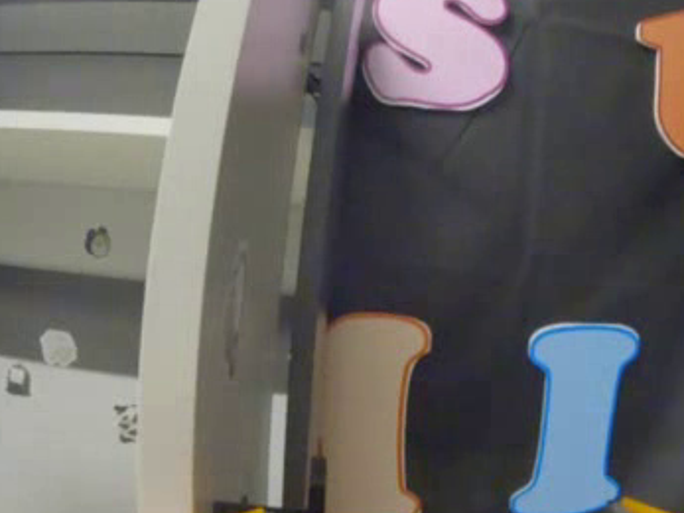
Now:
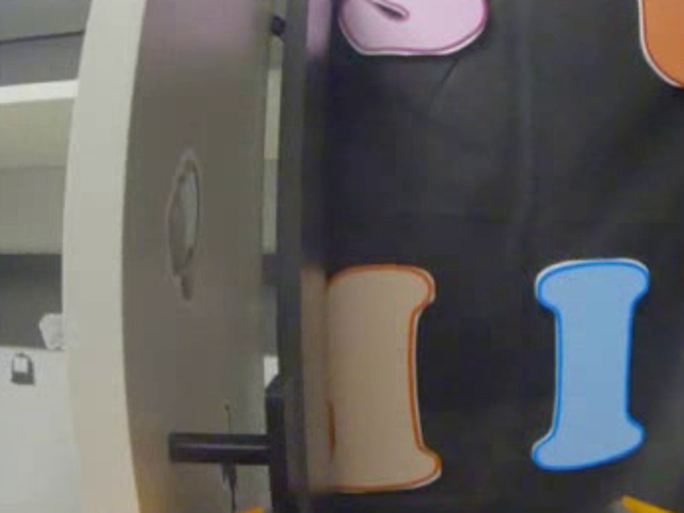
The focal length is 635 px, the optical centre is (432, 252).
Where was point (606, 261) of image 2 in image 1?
[599, 325]
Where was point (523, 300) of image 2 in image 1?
[515, 358]
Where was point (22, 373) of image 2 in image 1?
[18, 384]
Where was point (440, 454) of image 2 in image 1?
[421, 498]
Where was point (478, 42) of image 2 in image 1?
[496, 100]
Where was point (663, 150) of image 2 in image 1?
[664, 220]
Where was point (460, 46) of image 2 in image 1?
[478, 103]
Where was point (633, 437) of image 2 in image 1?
[608, 493]
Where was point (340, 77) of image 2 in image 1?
[359, 125]
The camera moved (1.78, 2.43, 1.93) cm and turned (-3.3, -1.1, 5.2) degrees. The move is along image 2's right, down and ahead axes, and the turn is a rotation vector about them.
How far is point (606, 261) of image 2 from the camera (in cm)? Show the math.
Same point in image 1: (599, 325)
Lens distortion: too large to triangulate
Estimated depth ≈ 75.7 cm
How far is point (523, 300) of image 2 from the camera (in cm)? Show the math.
Same point in image 1: (515, 358)
Lens distortion: too large to triangulate
Estimated depth ≈ 74.7 cm
